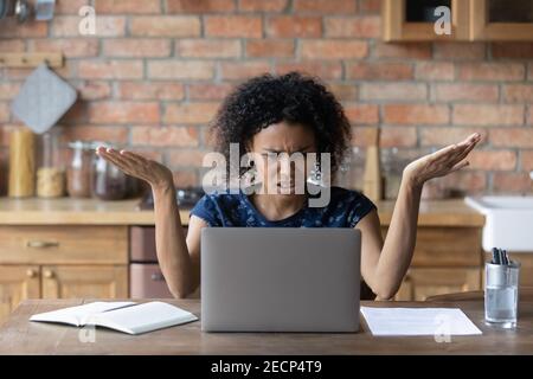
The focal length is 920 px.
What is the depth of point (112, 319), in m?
1.875
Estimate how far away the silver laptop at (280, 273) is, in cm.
172.8
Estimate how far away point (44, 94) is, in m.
3.691
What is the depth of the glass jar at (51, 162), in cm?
372.9
